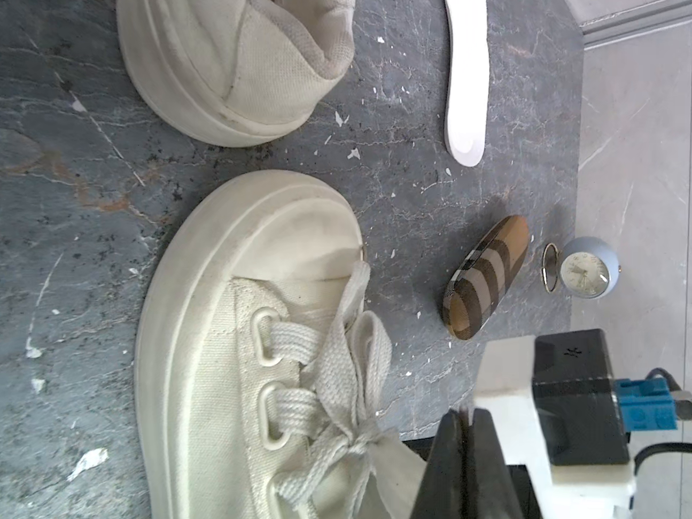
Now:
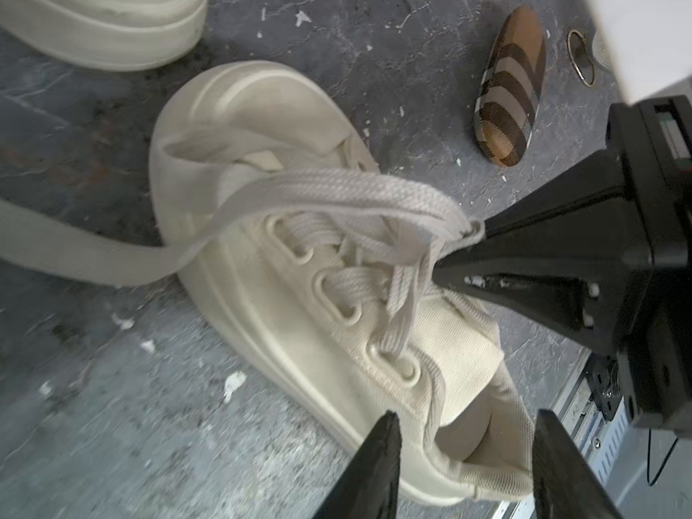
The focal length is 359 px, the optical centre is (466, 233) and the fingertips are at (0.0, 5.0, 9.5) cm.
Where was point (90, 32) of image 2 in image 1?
[196, 115]
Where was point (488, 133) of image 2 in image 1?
[454, 305]
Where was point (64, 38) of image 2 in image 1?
[172, 107]
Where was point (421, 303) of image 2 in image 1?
[339, 464]
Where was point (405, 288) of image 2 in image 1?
[335, 447]
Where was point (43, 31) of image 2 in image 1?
[160, 96]
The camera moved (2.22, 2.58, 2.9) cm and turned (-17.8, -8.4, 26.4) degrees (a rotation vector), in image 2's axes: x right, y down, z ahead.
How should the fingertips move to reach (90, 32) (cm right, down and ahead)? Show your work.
Same point in image 1: (196, 115)
Lens distortion: small
Without the rotation = (196, 115) rotated by (17.8, 8.4, -26.4) degrees = (201, 129)
Parallax in x = 201 - 90 = 111 px
Pixels from centre = 201 - 466 = -265 px
Depth = (focal length · move right - pixels from centre · move ahead) / parallax = (359 · 2.22 - (-265) · 2.9) / 111 = (796.98 - (-768.5)) / 111 = 1565.48 / 111 = 14.1 cm
Right of the camera ≈ -14.9 cm
Down from the camera ≈ -7.4 cm
From the fingertips = (right, down, depth) - fingertips = (-14.9, -7.4, 14.1) - (0.0, 5.0, 9.5) = (-14.9, -12.4, 4.6) cm
Would the fingertips close on that exact spot? no
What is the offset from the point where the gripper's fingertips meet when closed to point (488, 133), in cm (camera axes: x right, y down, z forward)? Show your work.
Same point in image 1: (454, 305)
Lens distortion: small, but non-square pixels can throw off triangulation
Estimated depth ≈ 29.7 cm
Right of the camera ≈ 1.8 cm
Down from the camera ≈ -7.7 cm
From the fingertips = (right, down, depth) - fingertips = (1.8, -7.7, 29.7) - (0.0, 5.0, 9.5) = (1.8, -12.7, 20.2) cm
Would the fingertips close on that exact spot? no
